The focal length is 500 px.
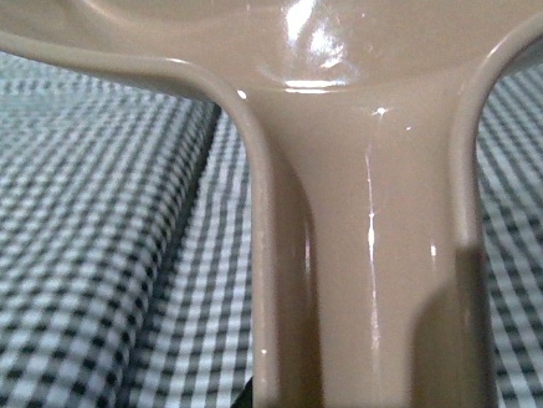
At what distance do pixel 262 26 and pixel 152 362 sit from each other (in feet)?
1.130

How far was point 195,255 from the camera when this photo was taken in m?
0.544

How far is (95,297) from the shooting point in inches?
16.12

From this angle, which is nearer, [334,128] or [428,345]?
[428,345]

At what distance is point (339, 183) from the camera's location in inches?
3.63

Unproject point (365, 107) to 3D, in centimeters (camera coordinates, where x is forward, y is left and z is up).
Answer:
(10.3, -1.9, 2.0)

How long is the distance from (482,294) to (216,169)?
2.059ft

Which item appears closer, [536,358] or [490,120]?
[536,358]

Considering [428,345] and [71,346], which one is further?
[71,346]

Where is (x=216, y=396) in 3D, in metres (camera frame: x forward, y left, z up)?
(0.385, 0.044, -0.152)

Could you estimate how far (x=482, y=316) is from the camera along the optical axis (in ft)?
0.212

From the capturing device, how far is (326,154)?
9.6cm

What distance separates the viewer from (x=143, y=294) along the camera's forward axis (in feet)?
1.471

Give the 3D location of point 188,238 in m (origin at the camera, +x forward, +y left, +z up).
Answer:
(0.569, 0.094, -0.040)

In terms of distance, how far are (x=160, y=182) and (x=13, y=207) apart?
0.499 feet

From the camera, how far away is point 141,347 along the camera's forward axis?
432 mm

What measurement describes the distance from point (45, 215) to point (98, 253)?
95 millimetres

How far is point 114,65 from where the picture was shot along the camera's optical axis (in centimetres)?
8.6

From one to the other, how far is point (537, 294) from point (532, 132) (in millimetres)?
307

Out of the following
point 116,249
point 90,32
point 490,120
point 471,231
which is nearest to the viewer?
point 471,231

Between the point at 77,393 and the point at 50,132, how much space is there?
0.431 metres

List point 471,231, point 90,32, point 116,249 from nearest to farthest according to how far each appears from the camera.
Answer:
point 471,231, point 90,32, point 116,249

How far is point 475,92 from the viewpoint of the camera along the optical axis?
0.071 meters
